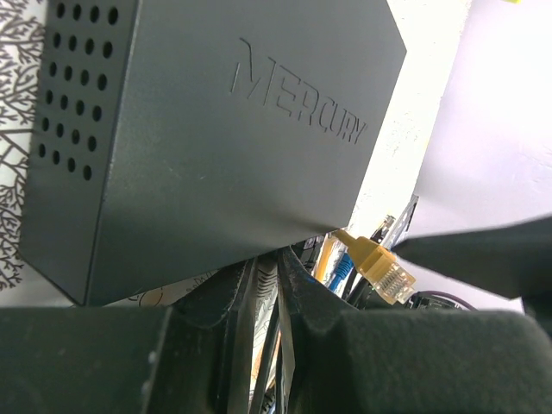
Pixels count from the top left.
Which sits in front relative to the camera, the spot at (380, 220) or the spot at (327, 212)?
spot at (327, 212)
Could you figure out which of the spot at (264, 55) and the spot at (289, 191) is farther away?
spot at (289, 191)
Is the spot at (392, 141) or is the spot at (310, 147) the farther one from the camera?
spot at (392, 141)
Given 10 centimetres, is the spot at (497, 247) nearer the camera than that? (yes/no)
no
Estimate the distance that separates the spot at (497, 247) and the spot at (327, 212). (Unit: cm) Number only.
7.0
